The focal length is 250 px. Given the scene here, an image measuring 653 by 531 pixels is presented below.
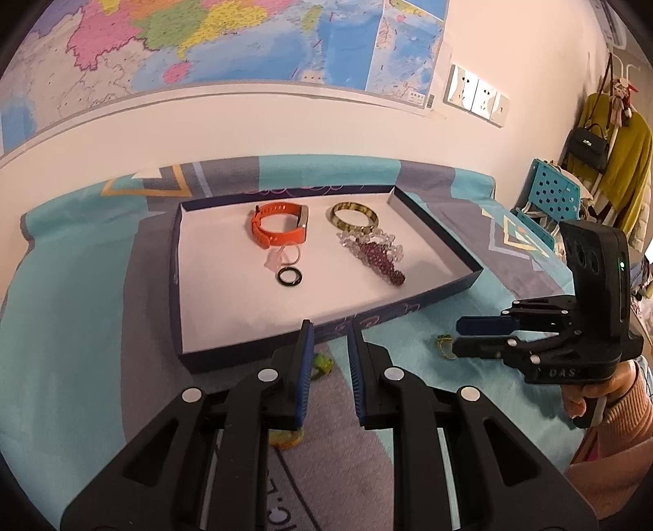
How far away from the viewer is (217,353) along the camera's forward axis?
0.137 m

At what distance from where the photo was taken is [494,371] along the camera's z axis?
182 millimetres

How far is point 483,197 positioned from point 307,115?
50.9cm

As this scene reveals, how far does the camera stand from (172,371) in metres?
0.141

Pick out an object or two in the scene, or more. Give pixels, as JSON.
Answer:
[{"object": "gold bangle", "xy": [354, 215]}, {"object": "orange watch", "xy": [278, 229]}, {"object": "blue chair", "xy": [555, 196]}, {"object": "green ring", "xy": [323, 362]}, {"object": "black ring", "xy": [290, 277]}, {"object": "map", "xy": [204, 41]}]

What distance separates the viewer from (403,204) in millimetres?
345

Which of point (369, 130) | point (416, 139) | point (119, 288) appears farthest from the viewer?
point (416, 139)

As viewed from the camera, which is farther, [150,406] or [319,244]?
[319,244]

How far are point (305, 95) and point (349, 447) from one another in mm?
395

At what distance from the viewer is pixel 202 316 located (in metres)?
0.178

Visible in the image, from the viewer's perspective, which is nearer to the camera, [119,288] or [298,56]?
[119,288]

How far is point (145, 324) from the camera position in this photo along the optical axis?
0.160 metres

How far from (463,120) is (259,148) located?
42.7cm

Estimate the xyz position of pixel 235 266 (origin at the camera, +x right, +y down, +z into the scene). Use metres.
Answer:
(-0.087, 0.003, 0.223)

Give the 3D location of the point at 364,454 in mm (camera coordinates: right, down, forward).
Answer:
(23, 123, 126)

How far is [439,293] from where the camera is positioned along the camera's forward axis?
21.8 centimetres

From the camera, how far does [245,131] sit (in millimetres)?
300

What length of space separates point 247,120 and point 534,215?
97.9cm
